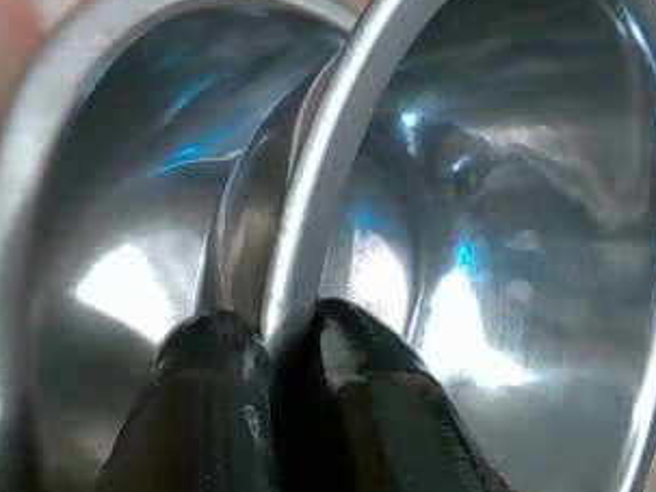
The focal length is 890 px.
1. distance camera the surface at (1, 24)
~0.171 m
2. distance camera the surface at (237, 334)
~0.085 m
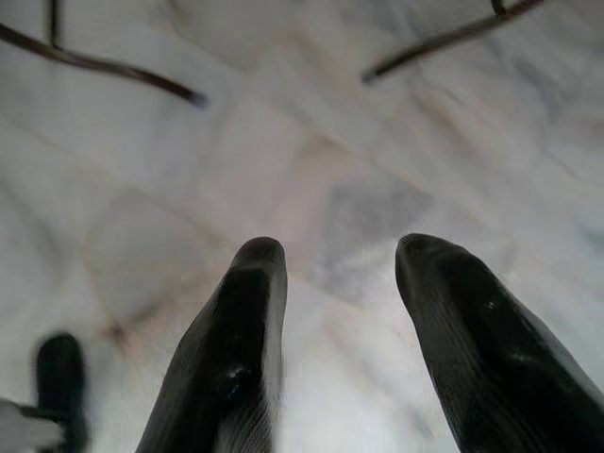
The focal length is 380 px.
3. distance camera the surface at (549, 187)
~0.785 m
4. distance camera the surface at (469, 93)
~0.793 m
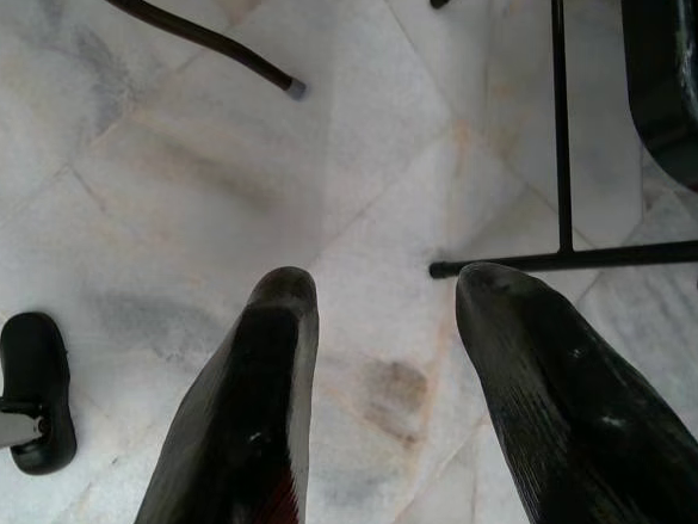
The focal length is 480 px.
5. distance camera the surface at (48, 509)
~0.591 m
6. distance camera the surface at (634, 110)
~0.324 m
